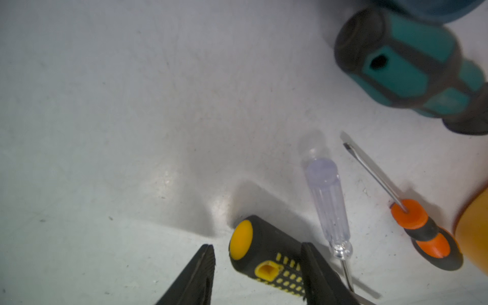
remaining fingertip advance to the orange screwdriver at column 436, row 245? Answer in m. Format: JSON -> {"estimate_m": 0.017}
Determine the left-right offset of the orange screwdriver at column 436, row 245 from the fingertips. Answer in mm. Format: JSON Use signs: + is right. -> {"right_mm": 129}
